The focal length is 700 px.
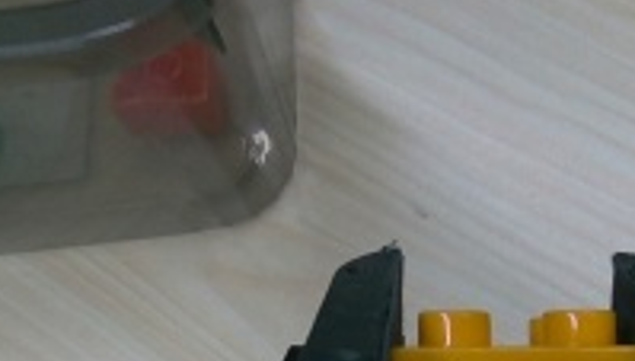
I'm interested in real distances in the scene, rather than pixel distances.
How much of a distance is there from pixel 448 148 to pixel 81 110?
0.434ft

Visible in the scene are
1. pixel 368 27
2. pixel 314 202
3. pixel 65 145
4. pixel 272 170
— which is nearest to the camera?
pixel 65 145

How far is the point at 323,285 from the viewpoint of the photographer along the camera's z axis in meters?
0.238

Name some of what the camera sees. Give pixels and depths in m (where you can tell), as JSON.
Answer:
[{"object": "red block", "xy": [164, 84], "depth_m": 0.159}, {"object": "clear bin", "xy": [30, 119]}]

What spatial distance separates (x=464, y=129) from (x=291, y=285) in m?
0.084

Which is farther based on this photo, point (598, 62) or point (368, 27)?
point (368, 27)

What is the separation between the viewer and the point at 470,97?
0.852ft

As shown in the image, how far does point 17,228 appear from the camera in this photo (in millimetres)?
237

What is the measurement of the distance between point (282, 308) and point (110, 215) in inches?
2.39

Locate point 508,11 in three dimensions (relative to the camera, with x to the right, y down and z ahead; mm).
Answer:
(76, -67, 273)

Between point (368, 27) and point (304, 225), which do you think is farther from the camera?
point (368, 27)

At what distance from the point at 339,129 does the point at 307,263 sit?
5.3 centimetres

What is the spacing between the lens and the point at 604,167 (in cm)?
23.7

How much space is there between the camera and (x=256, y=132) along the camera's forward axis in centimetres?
20.5

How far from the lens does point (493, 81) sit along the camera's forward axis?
261 millimetres

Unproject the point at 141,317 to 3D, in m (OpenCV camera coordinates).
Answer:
(-0.058, 0.047, 0.246)

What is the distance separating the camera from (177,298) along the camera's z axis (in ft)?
0.809

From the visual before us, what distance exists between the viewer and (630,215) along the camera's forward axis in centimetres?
22.8
